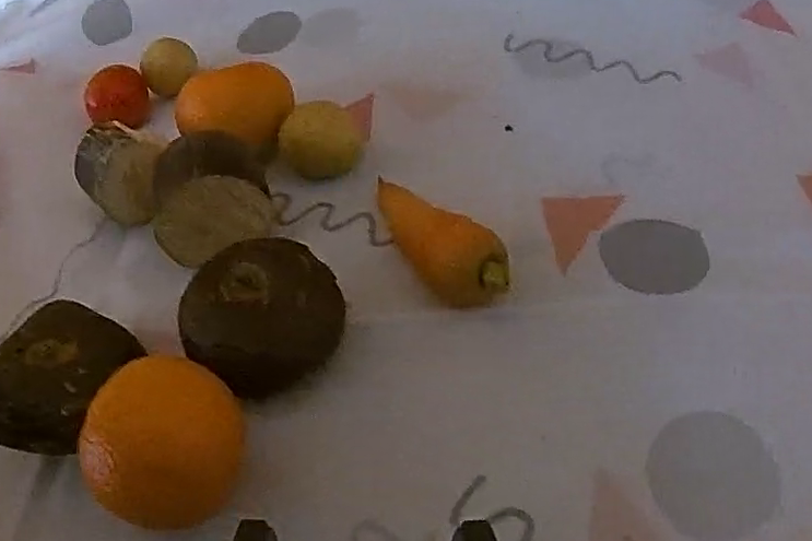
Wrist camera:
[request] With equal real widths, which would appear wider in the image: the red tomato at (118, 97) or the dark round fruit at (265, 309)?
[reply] the dark round fruit
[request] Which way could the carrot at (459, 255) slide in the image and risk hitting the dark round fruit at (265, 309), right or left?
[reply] left
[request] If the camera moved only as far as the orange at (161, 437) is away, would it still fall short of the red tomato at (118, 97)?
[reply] yes
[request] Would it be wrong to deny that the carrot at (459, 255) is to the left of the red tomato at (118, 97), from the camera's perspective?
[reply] no
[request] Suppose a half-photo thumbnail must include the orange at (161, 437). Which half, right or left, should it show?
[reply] left
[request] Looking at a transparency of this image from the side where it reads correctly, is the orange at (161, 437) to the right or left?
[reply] left
